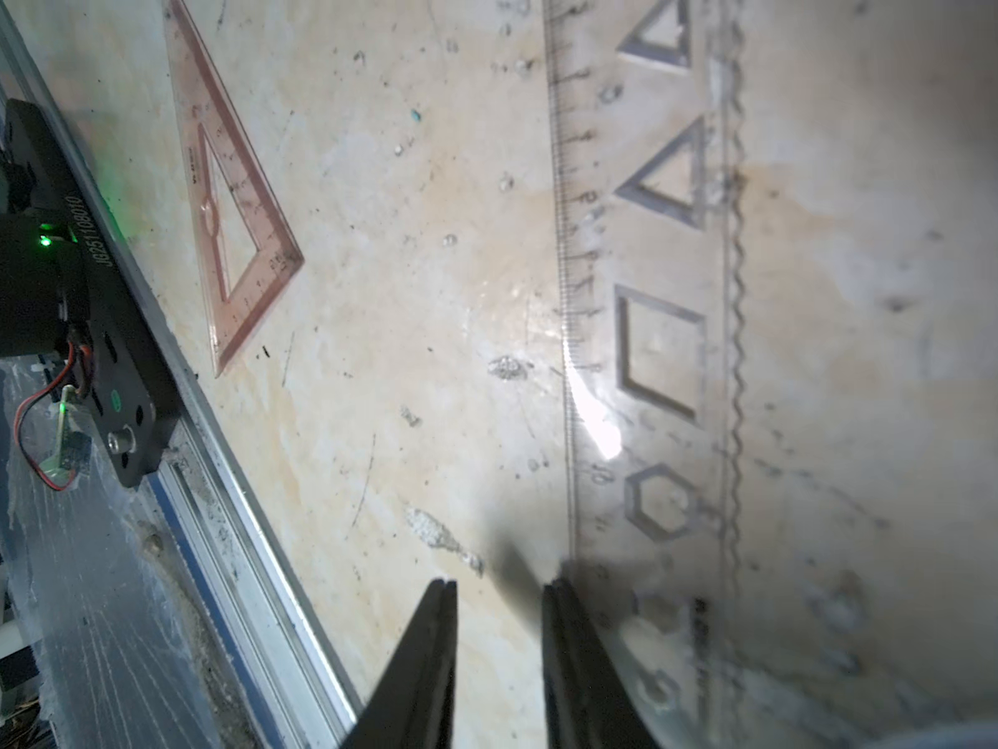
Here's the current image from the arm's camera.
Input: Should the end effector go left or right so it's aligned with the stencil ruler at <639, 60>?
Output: Right
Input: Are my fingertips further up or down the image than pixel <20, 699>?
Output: Up
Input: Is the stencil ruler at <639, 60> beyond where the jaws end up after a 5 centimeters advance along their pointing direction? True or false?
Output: False
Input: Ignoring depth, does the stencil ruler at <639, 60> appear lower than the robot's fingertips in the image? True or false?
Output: False
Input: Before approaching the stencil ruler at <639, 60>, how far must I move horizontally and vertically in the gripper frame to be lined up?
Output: Right by 2.4 centimeters and up by 9.9 centimeters
